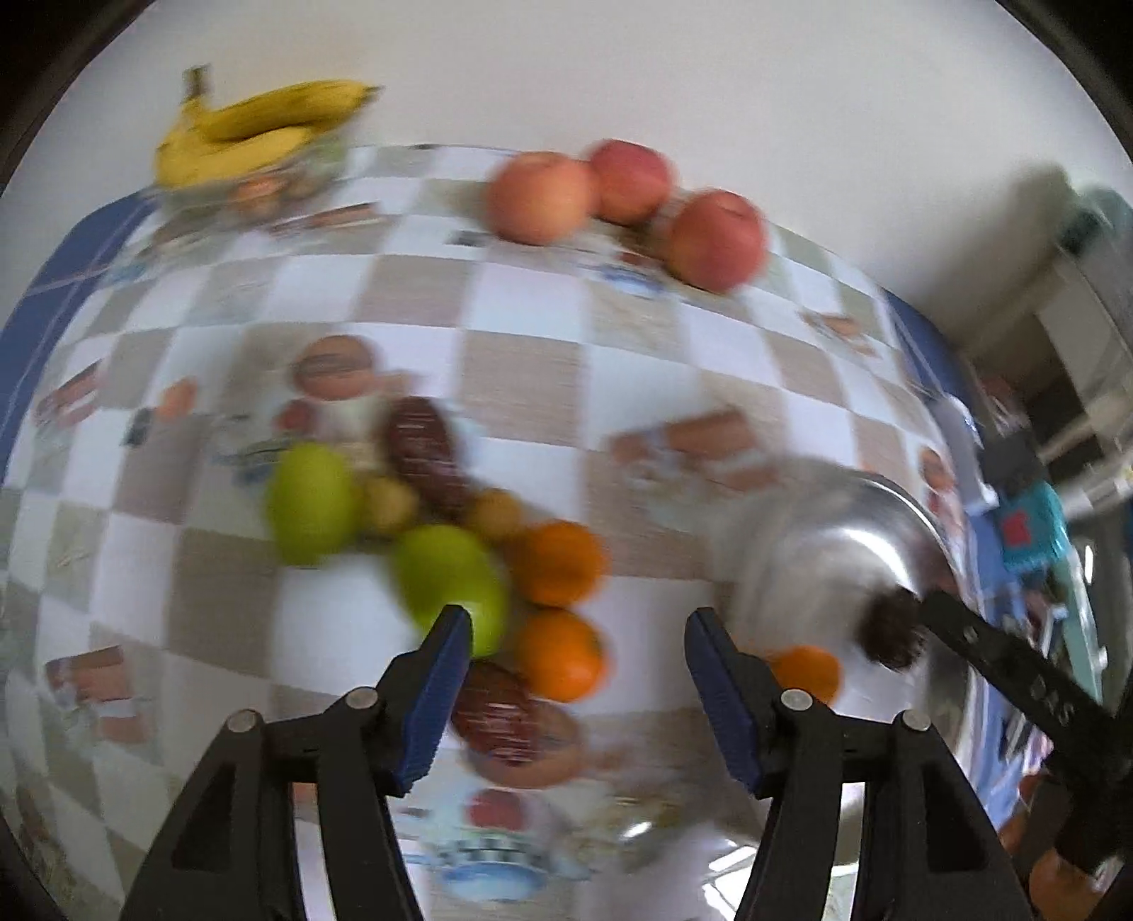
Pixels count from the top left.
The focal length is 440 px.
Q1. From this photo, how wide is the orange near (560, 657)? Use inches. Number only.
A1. 1.2

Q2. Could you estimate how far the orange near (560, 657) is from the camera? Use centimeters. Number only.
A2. 14.6

